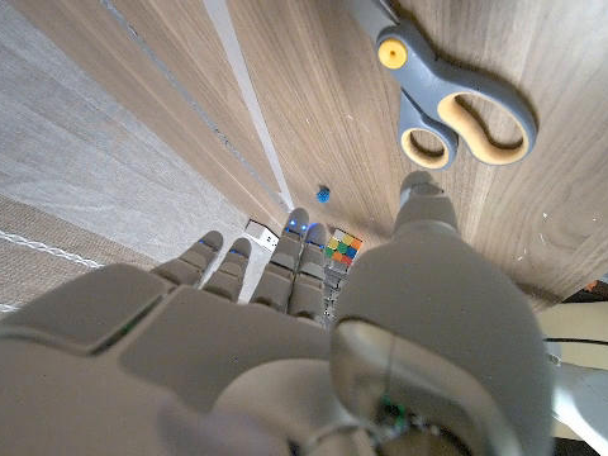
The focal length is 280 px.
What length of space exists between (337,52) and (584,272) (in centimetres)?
29.9

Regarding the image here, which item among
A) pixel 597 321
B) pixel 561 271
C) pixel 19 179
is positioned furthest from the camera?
pixel 597 321

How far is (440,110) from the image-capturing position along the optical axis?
0.588 ft

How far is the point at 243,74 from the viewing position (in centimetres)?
27.2

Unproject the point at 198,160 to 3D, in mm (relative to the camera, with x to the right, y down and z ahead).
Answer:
(-231, -136, 620)

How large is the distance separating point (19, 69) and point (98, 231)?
26.3cm

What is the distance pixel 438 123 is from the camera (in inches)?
7.75

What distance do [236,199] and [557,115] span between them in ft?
2.246

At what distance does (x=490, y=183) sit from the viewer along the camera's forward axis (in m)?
0.231

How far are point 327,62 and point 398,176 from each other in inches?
5.12

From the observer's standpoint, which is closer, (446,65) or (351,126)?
(446,65)

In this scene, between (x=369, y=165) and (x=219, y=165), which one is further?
(x=219, y=165)

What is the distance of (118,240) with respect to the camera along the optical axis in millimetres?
597

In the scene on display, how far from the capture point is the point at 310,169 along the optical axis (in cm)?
37.8

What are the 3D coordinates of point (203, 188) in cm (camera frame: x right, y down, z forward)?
(-26.4, -9.6, 74.3)

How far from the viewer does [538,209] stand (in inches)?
9.04

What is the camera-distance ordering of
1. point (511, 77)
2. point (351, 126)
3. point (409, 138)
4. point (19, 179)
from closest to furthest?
point (511, 77) < point (409, 138) < point (351, 126) < point (19, 179)

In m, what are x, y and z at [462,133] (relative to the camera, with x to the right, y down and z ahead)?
(0.105, -0.057, 0.188)

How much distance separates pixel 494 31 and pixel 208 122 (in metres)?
0.363

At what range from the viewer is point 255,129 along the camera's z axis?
358mm

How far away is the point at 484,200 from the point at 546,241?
2.72 inches

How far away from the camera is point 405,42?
155 mm
